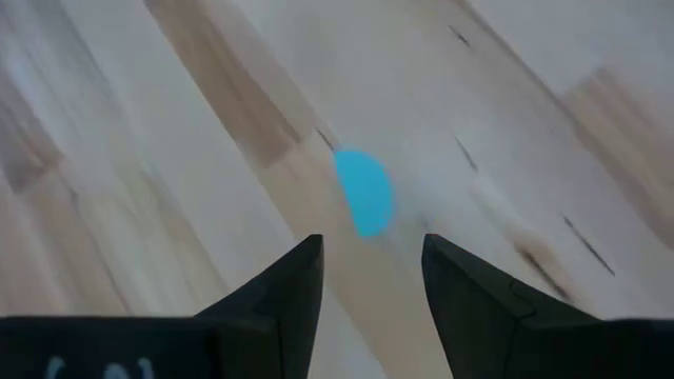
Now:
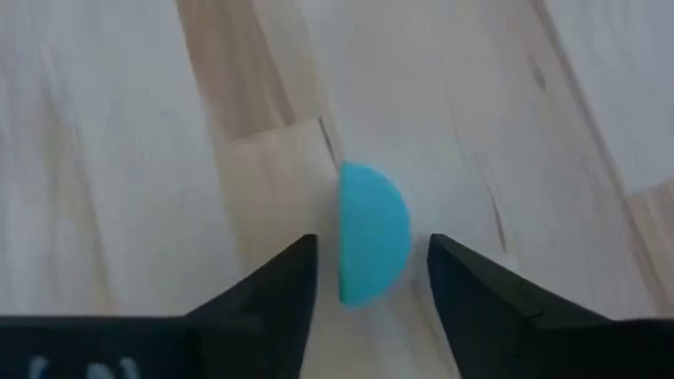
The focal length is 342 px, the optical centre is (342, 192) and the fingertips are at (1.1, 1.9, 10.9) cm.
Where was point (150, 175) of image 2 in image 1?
[226, 207]
